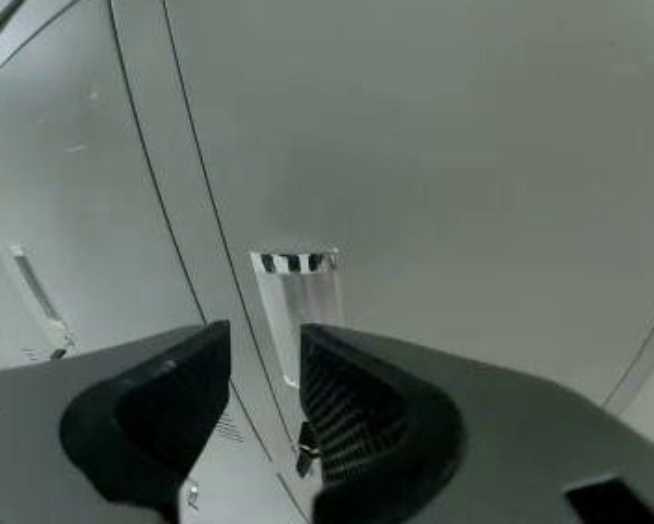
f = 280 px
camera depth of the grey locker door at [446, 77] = 8.5 cm
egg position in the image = Egg not found
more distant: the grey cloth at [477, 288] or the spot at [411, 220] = Not in frame
